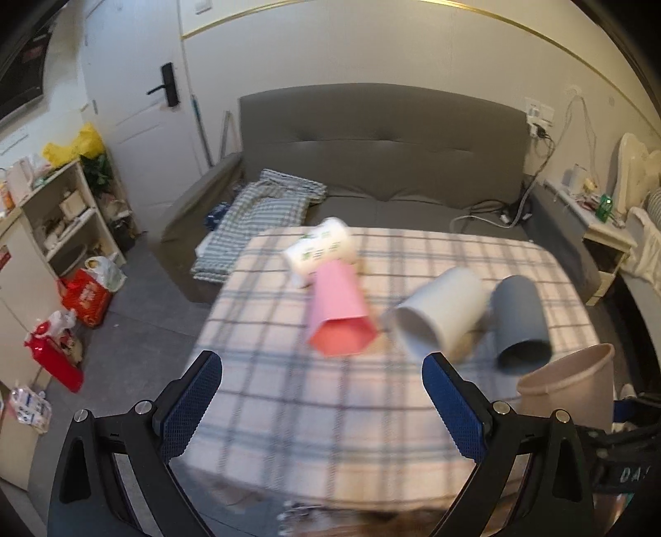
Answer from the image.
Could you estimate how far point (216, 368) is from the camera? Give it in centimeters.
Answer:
It's about 10.0 cm away.
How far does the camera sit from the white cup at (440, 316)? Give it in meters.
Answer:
Roughly 0.208 m from the viewpoint.
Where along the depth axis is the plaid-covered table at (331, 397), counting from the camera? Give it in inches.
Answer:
About 9.1 in from the camera.
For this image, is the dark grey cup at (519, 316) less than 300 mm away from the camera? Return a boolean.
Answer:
True
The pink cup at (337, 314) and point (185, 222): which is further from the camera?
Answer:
Point (185, 222), I'd say.
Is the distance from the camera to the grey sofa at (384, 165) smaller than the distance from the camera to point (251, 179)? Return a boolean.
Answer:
True
